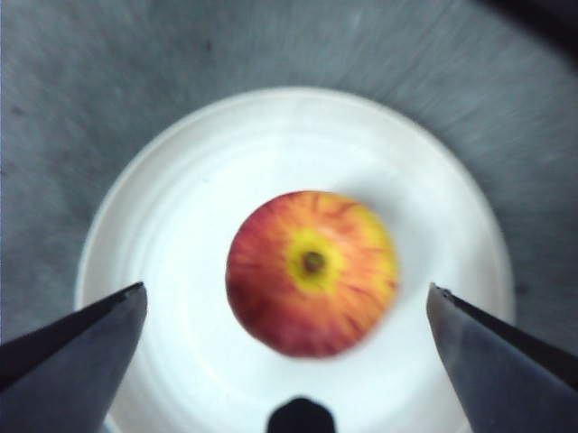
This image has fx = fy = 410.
Question: Which direction, right or left, gets the plate at column 200, row 376 over to the apple?
Answer: Right

Question: So the gripper opens to 0.026 metres. Is the apple too wide for it? (yes/no)
Answer: Yes

Question: With respect to the plate at column 200, row 376, does the apple appear down or up in the frame?
Answer: Up

